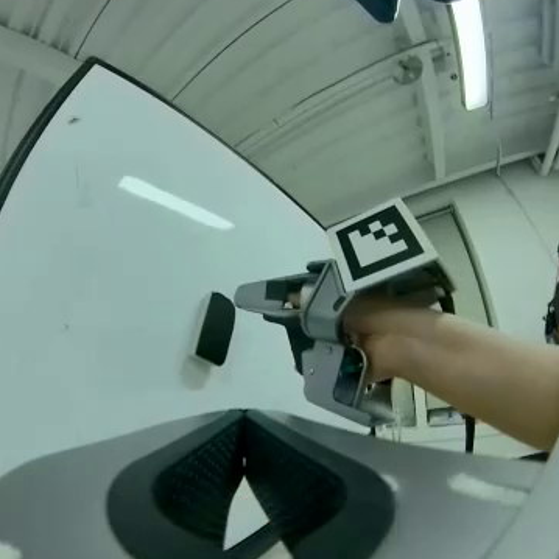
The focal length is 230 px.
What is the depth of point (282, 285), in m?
0.211
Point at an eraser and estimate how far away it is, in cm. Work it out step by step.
Pixel: (212, 327)
Endpoints: (208, 362), (222, 295)
Size in the image = √((222 − 208)² + (362 − 295)²) = 68 px
True size ≈ 10.7 cm
Depth = focal length × true size / size in the image = 230 × 10.7 / 68 = 36.2 cm
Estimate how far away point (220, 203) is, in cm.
45.3
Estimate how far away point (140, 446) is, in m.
0.064
